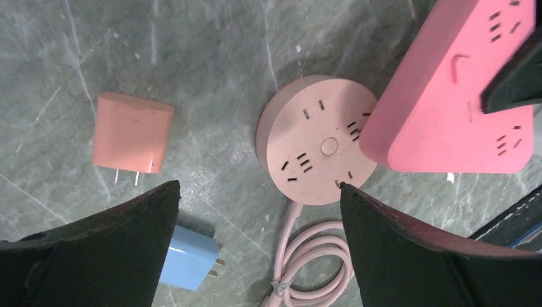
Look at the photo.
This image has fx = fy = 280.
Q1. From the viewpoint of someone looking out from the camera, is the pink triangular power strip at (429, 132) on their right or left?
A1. right

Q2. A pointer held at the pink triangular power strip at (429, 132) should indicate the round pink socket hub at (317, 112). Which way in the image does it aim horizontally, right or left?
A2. left

